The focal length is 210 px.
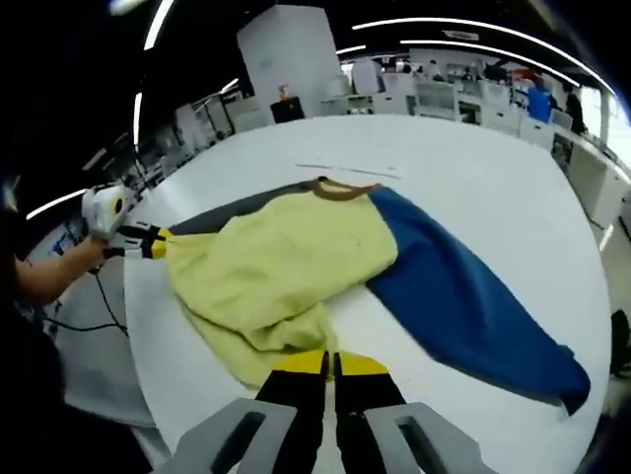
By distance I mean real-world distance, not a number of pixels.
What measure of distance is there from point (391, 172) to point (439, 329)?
318mm

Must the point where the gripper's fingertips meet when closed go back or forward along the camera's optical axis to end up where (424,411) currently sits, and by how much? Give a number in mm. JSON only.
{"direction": "back", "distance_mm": 79}

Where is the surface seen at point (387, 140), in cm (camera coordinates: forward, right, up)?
(52.3, 17.5, 32.7)

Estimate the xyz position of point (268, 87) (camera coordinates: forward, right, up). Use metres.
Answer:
(2.244, -0.851, 2.429)

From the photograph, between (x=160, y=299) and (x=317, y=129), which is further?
(x=317, y=129)

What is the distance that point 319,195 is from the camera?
1.179 feet

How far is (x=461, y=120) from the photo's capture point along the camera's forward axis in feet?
4.635

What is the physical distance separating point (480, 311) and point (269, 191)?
0.439m

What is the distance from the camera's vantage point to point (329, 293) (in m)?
0.201

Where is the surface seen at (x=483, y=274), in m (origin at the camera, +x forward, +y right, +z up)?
(0.186, 0.174, -0.022)

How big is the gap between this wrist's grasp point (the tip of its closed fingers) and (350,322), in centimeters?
7.0

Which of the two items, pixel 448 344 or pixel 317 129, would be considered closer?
pixel 448 344

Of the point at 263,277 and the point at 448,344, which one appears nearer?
the point at 448,344

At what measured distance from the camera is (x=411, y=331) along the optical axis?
0.567 feet

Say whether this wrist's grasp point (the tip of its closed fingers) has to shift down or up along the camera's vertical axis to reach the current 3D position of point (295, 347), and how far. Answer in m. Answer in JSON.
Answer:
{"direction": "down", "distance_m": 0.028}

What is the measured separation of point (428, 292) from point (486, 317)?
0.226 feet

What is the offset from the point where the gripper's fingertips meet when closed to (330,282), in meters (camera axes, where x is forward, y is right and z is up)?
(0.078, -0.008, 0.027)

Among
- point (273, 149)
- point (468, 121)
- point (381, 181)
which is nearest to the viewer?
point (381, 181)

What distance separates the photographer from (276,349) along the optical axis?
176 millimetres

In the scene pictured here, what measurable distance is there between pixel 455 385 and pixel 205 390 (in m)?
0.250

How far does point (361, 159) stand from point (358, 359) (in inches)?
17.98

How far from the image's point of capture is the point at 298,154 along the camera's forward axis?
1.911 feet

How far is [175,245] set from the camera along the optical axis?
263 millimetres

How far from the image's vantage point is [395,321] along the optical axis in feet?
0.608

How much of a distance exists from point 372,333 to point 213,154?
1486mm

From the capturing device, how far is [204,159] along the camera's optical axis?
3.728 ft

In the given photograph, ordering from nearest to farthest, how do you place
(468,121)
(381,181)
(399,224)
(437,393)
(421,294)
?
(437,393) < (421,294) < (399,224) < (381,181) < (468,121)
